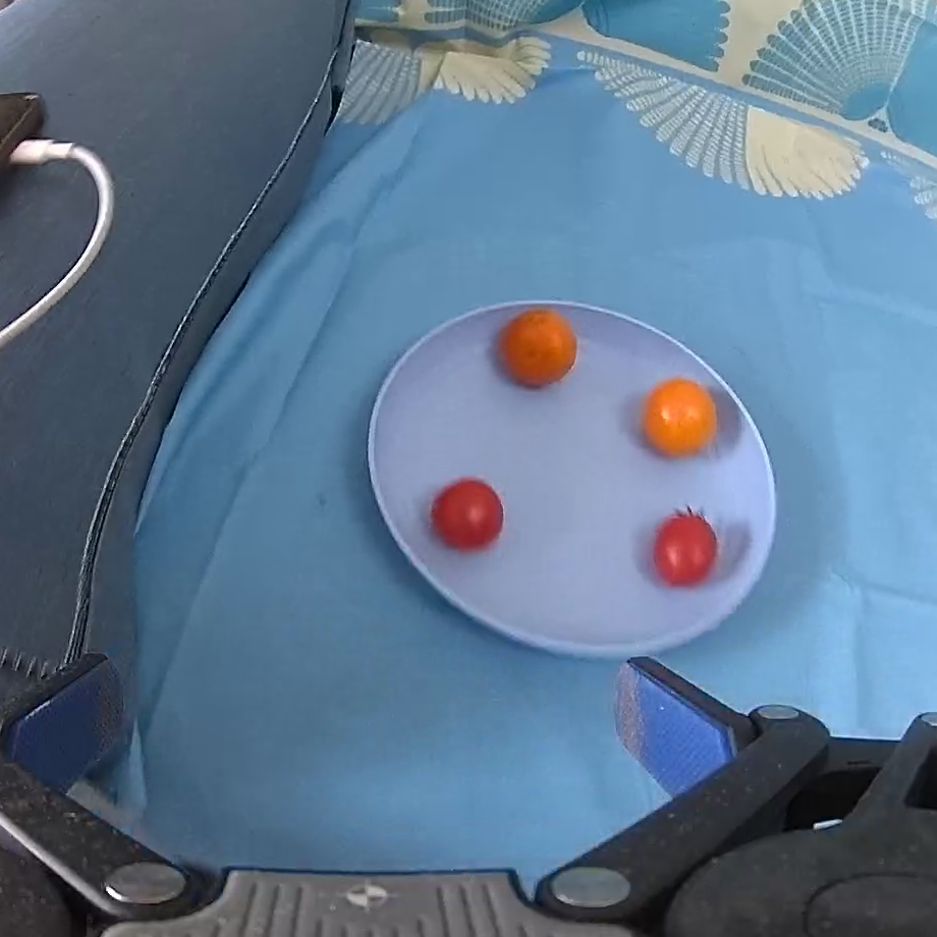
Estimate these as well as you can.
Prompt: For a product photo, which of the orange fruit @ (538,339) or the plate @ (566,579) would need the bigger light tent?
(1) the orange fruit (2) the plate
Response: (2) the plate

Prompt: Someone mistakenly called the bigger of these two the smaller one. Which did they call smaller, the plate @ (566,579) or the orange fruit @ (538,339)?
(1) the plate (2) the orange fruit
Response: (1) the plate

